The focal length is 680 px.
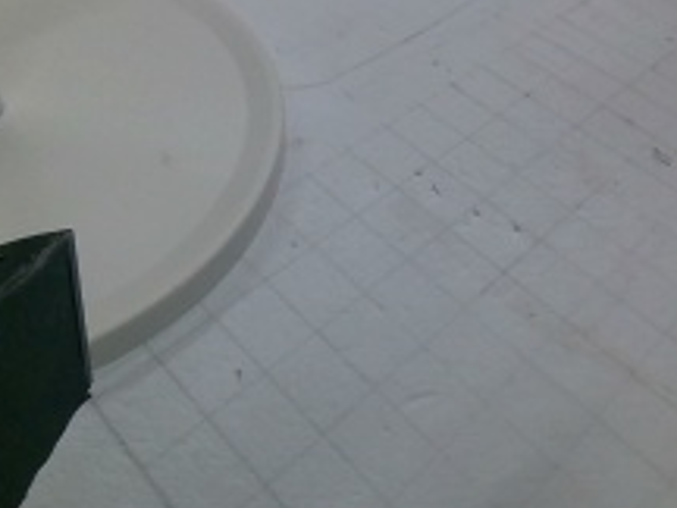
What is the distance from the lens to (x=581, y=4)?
0.315 meters

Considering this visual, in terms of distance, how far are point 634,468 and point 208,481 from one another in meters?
0.110

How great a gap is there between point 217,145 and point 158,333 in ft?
0.225

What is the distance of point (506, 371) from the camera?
0.194m

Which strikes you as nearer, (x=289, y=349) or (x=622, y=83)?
(x=289, y=349)

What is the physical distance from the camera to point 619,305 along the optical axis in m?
0.211

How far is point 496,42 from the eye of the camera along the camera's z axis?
291 millimetres

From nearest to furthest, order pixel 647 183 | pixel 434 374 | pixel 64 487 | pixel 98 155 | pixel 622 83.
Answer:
pixel 64 487 < pixel 434 374 < pixel 98 155 < pixel 647 183 < pixel 622 83

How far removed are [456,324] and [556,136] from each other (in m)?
0.098

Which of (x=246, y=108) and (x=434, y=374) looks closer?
(x=434, y=374)

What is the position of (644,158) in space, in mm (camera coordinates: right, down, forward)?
(115, -36, 253)

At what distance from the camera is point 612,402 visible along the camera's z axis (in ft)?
0.624

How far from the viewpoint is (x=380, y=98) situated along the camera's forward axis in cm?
26.3

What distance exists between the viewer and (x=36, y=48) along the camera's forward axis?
0.815 feet

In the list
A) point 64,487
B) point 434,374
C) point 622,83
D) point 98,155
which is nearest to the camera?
point 64,487

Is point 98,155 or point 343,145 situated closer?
point 98,155

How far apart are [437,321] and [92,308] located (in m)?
0.097

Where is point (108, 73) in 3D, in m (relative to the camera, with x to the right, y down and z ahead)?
(-0.084, -0.066, 0.243)

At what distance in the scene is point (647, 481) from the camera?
6.99 inches

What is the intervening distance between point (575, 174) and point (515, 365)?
86 mm

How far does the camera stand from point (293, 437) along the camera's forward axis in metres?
0.177

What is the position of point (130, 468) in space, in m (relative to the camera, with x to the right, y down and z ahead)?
(-0.051, 0.053, 0.169)

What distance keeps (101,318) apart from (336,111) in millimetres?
120
